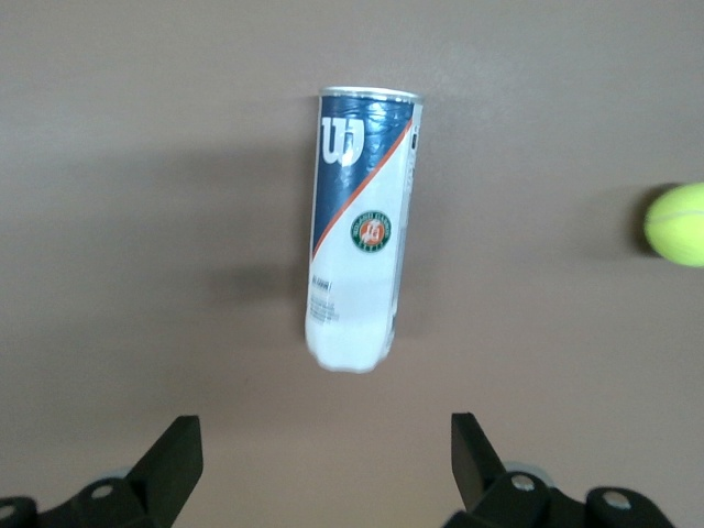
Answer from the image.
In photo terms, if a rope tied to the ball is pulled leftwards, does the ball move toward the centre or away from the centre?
toward the centre
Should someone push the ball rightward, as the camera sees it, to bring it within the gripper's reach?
no
